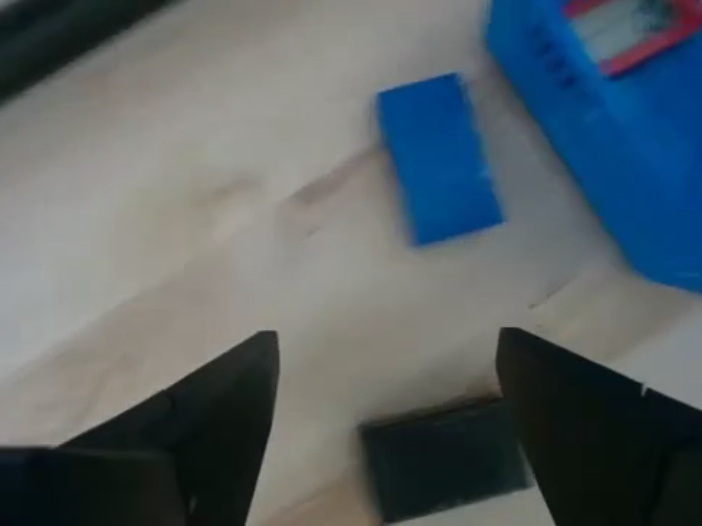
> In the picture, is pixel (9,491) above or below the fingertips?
Below.
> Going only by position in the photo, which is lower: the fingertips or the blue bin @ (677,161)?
The fingertips.
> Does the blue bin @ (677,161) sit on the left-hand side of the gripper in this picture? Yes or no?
No.
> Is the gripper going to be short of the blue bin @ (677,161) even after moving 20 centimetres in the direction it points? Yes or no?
No.
